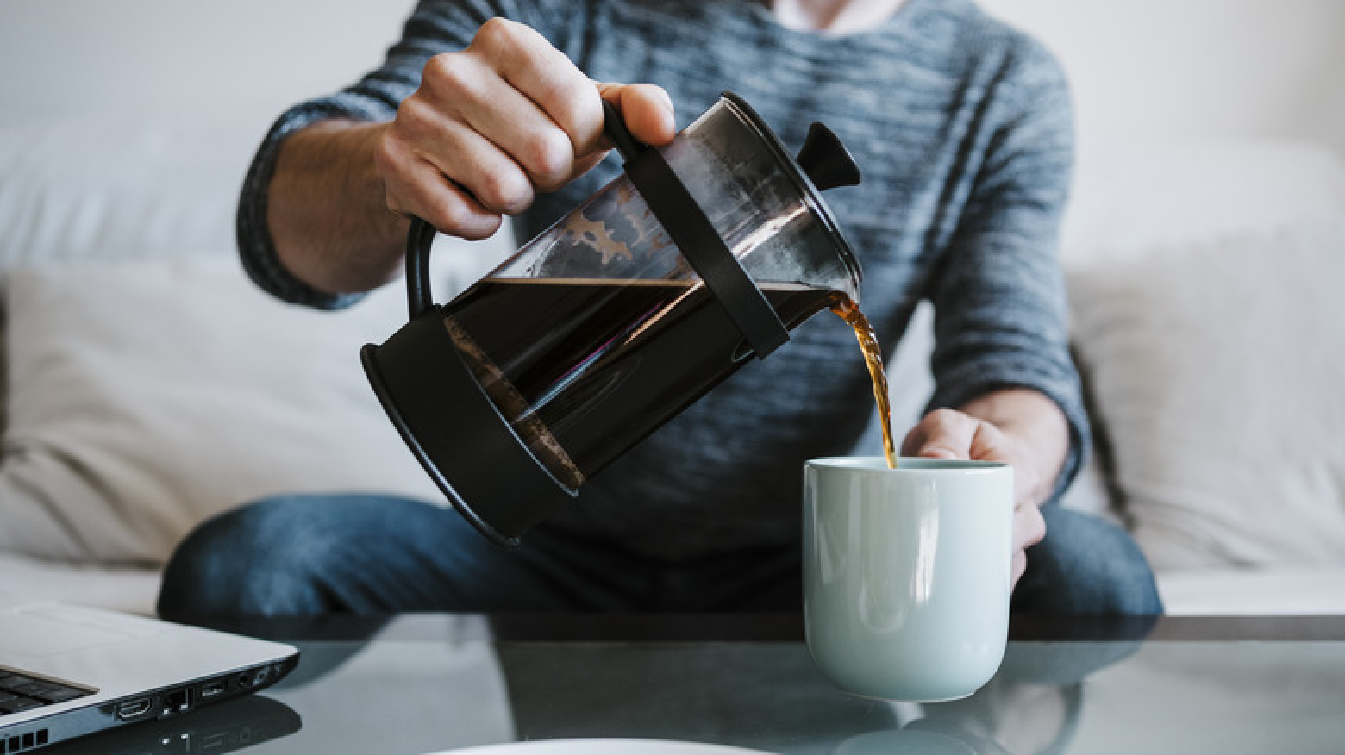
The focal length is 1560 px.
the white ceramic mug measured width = 88 millimetres
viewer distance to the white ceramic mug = 659 millimetres
